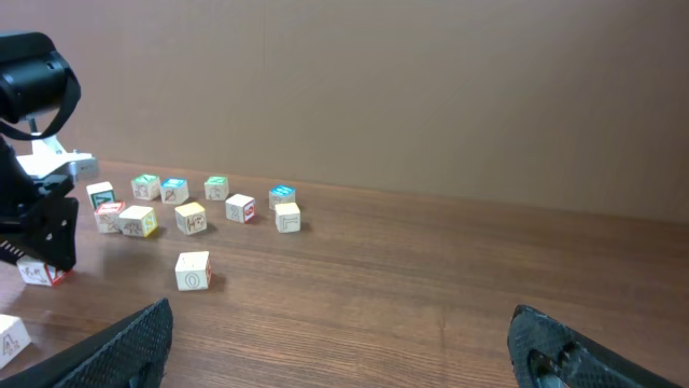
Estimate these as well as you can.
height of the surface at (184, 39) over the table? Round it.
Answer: 0.23 m
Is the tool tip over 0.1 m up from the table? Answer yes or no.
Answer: Yes
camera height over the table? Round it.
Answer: 0.26 m
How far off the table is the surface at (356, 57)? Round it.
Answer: 0.22 m
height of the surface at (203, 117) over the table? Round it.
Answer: 0.10 m
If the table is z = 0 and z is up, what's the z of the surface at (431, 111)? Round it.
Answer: 0.15 m
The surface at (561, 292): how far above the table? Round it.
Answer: 0.00 m
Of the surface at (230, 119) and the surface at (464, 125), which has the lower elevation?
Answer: The surface at (230, 119)
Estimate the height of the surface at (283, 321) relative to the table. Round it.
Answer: 0.00 m
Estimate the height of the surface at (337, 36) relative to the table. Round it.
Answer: 0.25 m
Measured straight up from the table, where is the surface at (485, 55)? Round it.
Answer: 0.24 m
